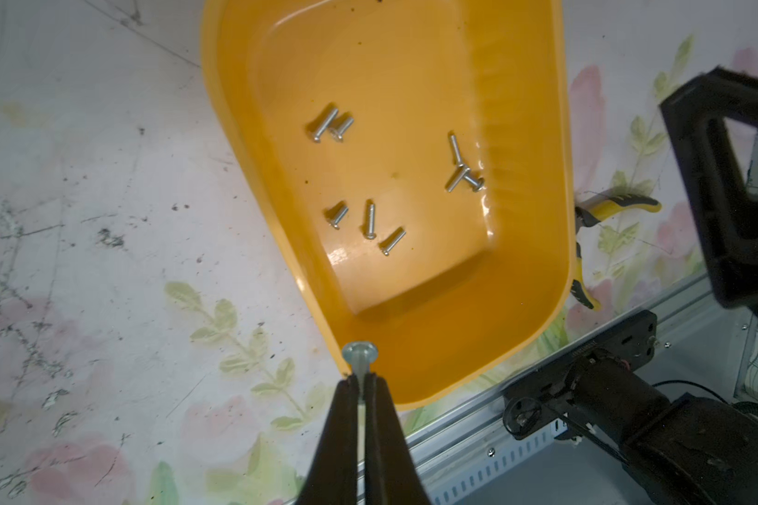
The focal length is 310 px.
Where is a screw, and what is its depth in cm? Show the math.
Position in the image: (333, 111)
Opposite edges: (313, 140), (335, 107)
Span in pixels = √((335 − 313)² + (140 − 107)²) = 40 px
Physical span ≈ 2.3 cm
Depth = focal length × physical span / span in pixels = 310 × 2.3 / 40 = 17.8 cm
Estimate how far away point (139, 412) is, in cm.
22.0
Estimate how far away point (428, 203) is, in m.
0.23
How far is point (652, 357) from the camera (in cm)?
36.9
